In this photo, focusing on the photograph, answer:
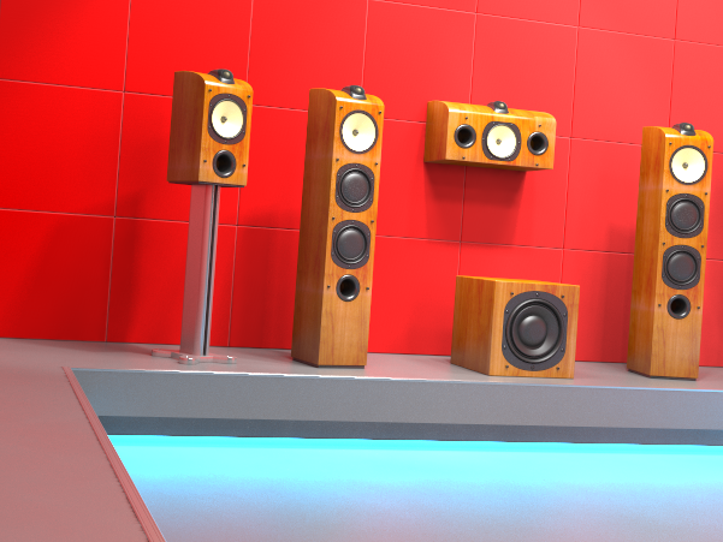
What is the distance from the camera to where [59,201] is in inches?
161

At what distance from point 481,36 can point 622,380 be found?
5.18ft

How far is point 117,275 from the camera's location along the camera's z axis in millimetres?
4190

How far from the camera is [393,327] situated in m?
4.60

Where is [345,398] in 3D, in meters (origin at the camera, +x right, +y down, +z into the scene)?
(-0.06, 0.44, 3.70)

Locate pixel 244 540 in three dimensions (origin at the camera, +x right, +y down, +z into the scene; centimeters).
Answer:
(-28, 63, 253)

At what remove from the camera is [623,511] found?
317 cm

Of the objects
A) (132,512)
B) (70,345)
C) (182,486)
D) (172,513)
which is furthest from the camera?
(70,345)

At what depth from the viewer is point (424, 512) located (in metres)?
2.94

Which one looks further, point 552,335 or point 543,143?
point 543,143

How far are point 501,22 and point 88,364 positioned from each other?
7.85ft

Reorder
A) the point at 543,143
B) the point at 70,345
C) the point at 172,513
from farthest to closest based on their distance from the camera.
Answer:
1. the point at 543,143
2. the point at 70,345
3. the point at 172,513

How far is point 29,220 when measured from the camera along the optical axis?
4065mm

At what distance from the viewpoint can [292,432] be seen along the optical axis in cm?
385

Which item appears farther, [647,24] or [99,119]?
[647,24]

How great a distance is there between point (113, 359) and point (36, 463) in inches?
64.9

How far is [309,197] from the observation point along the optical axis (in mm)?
4021

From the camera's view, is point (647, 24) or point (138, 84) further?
point (647, 24)

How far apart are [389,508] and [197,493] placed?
524 mm

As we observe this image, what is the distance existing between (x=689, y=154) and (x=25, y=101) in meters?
2.67

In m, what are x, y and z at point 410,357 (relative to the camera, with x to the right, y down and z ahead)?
(0.20, 0.36, 4.52)

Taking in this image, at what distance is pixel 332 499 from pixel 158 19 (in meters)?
2.16

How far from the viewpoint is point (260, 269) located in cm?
439
